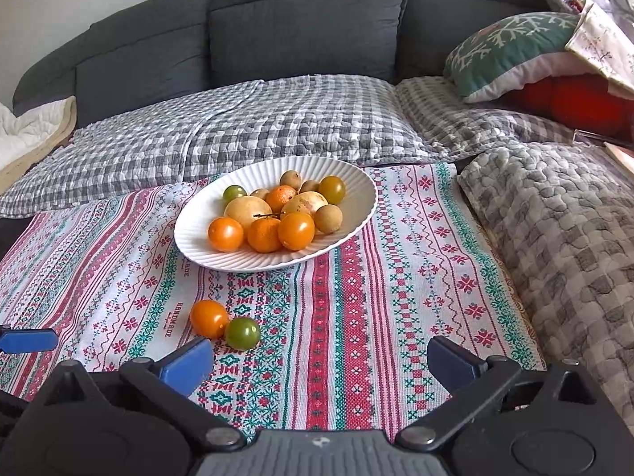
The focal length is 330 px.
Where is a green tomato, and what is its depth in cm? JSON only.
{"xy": [242, 334], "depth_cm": 23.8}
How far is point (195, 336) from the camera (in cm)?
26.2
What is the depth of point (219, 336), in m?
0.255
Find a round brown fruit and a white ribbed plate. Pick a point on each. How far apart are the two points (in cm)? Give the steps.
Round brown fruit: at (328, 217), depth ≈ 29.2 cm
White ribbed plate: at (358, 205), depth ≈ 32.3 cm
Difference in the image plane ≈ 3.5 cm
Depth difference = 32.3 - 29.2 = 3.1 cm
Total distance = √(difference in the image plane² + depth difference²) = √(3.5² + 3.1²) = 4.7 cm
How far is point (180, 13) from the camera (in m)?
0.788
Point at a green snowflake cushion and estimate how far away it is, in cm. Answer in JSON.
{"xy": [519, 50], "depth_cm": 36.0}
